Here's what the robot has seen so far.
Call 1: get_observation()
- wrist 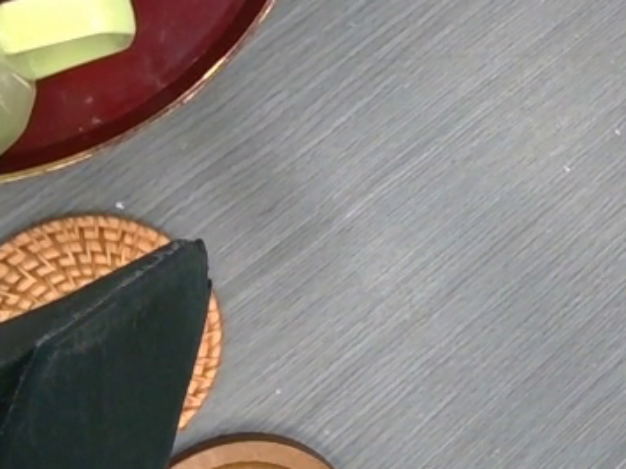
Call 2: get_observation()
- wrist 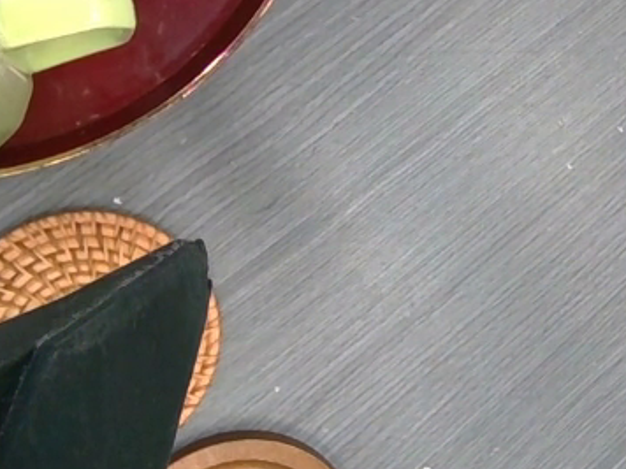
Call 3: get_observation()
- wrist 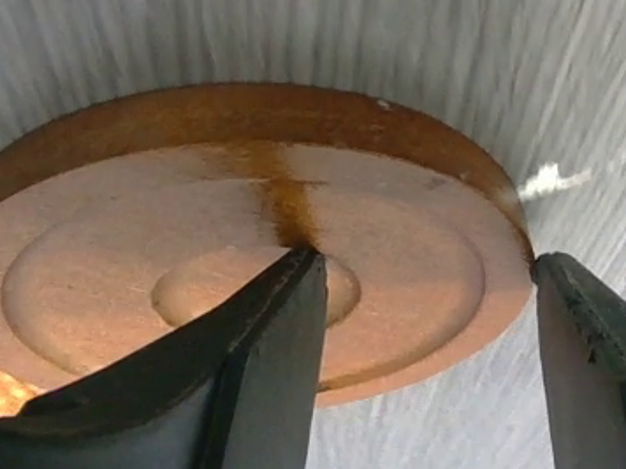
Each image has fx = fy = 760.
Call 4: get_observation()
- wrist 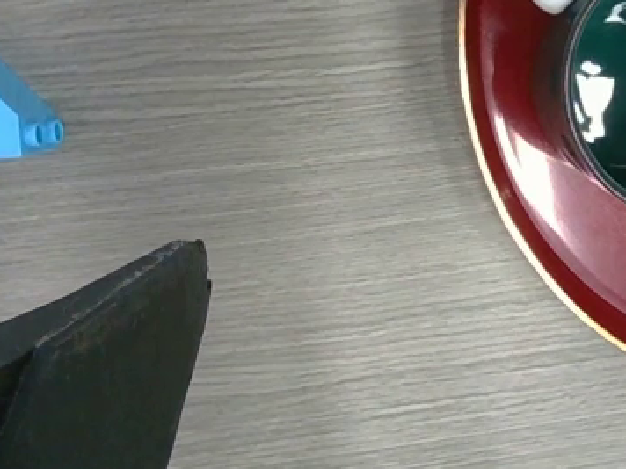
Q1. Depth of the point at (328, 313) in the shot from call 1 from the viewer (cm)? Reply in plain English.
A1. From where the picture was taken, the point at (328, 313) in the shot from call 1 is about 35.9 cm away.

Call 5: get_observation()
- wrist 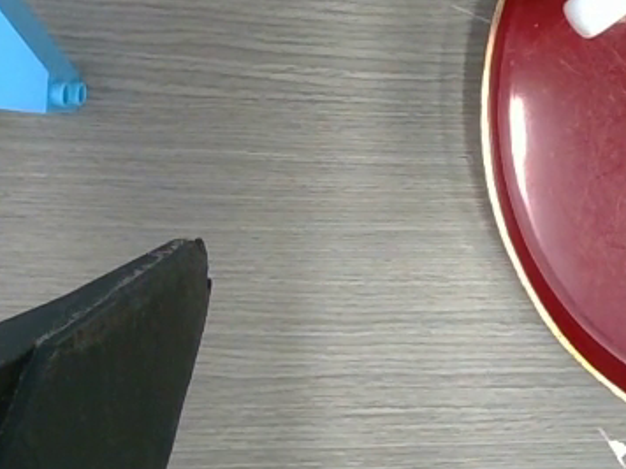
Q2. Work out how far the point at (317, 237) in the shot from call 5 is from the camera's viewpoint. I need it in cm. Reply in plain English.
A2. The picture puts the point at (317, 237) in the shot from call 5 at a depth of 33.6 cm.

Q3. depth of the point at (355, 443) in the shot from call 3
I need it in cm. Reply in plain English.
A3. Judging by eye, the point at (355, 443) in the shot from call 3 is 27.1 cm from the camera.

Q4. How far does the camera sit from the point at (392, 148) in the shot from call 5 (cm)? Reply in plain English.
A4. The point at (392, 148) in the shot from call 5 has a depth from the camera of 32.6 cm.

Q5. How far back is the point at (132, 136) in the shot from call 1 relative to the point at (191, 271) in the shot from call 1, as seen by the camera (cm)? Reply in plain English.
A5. Taking the point at (191, 271) in the shot from call 1 as the reference, the point at (132, 136) in the shot from call 1 is farther away by 16.7 cm.

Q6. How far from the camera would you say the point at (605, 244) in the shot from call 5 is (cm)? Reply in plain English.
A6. The scene depth at the point at (605, 244) in the shot from call 5 is 32.5 cm.

